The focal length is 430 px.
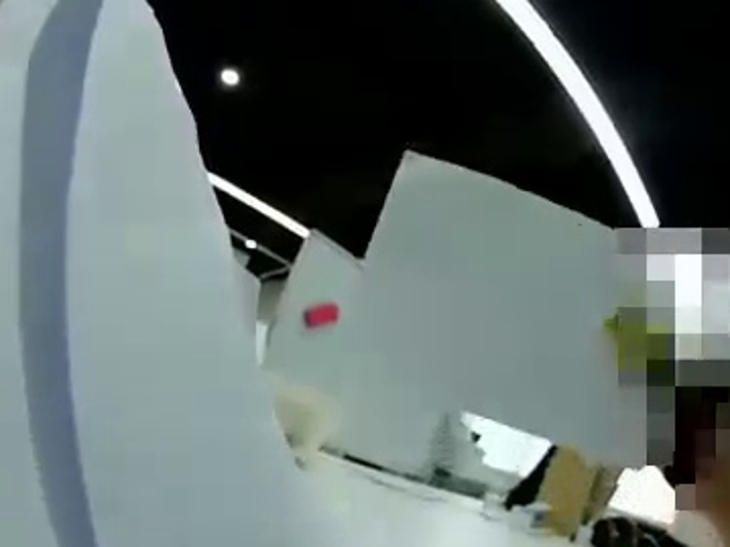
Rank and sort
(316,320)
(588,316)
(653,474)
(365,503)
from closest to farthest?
(588,316) → (365,503) → (316,320) → (653,474)

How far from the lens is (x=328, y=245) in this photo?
1.342m

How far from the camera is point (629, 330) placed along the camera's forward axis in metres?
0.310

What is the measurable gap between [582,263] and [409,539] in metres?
0.416

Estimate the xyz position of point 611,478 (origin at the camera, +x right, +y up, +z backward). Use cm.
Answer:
(106.0, -76.5, -141.4)

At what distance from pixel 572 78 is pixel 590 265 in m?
1.866

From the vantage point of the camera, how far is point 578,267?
334mm

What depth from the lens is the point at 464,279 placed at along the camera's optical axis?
1.107 ft

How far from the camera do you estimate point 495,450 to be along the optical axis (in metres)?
2.678

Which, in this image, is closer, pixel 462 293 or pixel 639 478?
pixel 462 293

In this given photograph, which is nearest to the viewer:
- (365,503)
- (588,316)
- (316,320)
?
(588,316)

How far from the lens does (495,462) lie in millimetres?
2625

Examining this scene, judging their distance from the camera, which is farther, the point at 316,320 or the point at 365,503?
the point at 316,320

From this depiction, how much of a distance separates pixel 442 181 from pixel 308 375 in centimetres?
100.0

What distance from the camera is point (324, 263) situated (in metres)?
1.324

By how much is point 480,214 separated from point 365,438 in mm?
1214

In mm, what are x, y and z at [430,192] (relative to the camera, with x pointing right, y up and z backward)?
(57, 71, -367)

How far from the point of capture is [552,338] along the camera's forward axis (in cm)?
31.5

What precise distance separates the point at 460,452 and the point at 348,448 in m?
1.361

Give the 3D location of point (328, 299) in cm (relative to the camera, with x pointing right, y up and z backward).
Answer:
(-11.3, -8.2, -132.5)

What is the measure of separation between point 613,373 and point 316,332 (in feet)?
3.461

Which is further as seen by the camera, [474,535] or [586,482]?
[586,482]

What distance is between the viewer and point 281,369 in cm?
120.5
